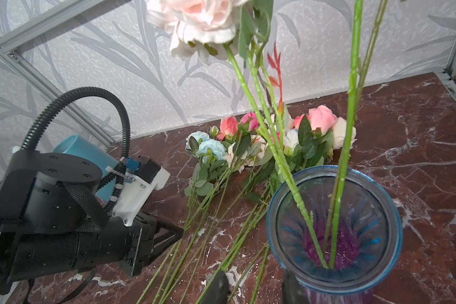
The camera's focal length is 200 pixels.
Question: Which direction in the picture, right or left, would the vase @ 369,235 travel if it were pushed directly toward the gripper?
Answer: left

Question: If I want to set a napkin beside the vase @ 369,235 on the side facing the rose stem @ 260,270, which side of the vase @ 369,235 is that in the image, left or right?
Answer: left

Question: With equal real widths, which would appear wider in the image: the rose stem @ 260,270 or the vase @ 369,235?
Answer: the vase

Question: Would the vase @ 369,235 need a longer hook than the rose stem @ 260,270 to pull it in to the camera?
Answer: no

